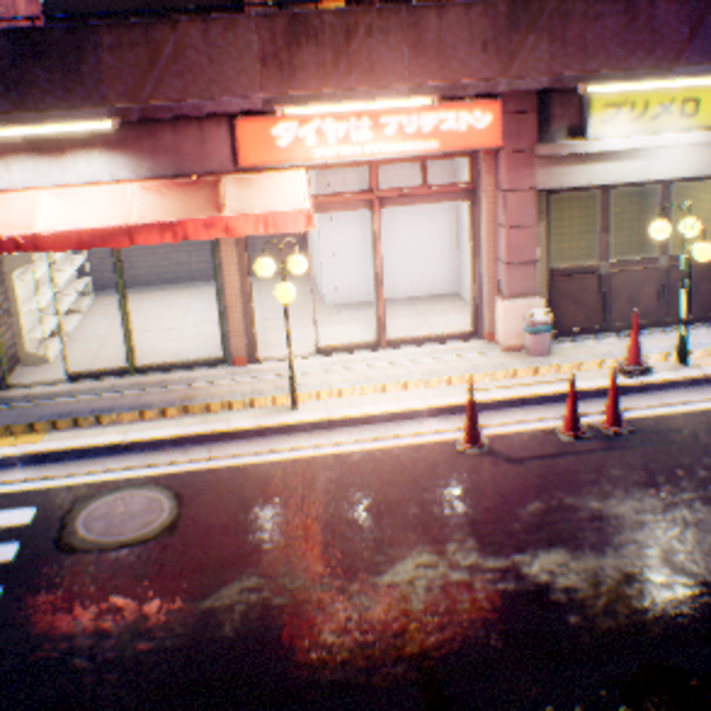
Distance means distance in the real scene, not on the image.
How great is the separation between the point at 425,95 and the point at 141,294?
947 centimetres

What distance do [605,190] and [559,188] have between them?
91cm

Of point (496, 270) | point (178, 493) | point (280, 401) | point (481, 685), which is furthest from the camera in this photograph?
point (496, 270)

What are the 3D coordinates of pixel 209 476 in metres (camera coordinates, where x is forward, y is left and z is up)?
(9.94, 1.84, -1.46)

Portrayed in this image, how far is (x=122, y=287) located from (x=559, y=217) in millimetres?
8580

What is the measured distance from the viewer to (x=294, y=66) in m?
9.93

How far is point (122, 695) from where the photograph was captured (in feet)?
21.9

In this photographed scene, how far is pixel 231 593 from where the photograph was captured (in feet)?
25.6

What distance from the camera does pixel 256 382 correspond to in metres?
12.2

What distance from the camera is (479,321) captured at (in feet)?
43.5

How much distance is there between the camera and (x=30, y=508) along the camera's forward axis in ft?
31.1

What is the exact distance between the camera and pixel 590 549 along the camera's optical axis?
26.7 feet

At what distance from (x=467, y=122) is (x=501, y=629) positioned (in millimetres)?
7378

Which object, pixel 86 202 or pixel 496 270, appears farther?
pixel 496 270

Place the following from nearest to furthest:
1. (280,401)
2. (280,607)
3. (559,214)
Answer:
(280,607) → (280,401) → (559,214)

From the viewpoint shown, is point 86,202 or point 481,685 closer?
point 481,685

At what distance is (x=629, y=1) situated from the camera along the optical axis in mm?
10268

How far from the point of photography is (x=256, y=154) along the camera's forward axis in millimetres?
11231

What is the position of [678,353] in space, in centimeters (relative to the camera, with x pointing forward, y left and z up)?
(1183, -481, 10)

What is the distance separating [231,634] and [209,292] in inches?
434

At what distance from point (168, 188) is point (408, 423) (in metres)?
4.86

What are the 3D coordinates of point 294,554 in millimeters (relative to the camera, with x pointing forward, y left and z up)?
(8324, 642, -1999)

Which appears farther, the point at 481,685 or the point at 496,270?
the point at 496,270
